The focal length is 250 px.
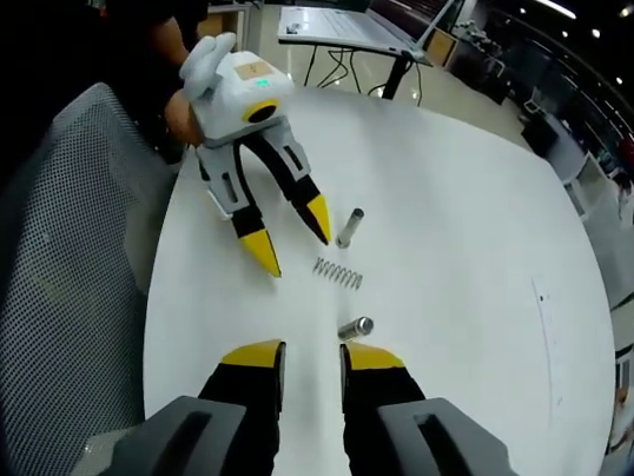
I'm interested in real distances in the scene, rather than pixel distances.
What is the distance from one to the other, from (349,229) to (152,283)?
0.706 feet

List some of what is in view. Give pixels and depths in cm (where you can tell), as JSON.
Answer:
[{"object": "sprung pin", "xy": [356, 328], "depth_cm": 19.3}, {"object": "laptop", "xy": [381, 8]}]

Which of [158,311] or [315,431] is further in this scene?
[158,311]

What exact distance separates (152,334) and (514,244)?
1.799 ft

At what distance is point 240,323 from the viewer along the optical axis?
0.219 meters

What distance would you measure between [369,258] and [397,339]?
0.318 feet

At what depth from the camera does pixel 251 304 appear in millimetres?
231

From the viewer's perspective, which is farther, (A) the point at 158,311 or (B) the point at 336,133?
(B) the point at 336,133

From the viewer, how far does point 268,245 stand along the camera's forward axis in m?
0.212

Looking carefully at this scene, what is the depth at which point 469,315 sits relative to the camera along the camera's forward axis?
0.872 ft

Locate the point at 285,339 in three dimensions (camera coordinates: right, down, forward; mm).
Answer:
(-29, 96, 220)

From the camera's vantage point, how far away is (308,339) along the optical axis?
224 mm

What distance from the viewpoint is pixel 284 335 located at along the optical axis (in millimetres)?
222

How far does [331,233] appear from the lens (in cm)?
28.7

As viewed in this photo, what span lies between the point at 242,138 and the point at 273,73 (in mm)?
71

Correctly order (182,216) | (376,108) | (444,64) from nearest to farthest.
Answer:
(182,216)
(376,108)
(444,64)

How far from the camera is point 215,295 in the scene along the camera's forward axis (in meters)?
0.228

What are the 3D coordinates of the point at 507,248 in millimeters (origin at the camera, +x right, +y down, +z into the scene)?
(330, 18, 341)
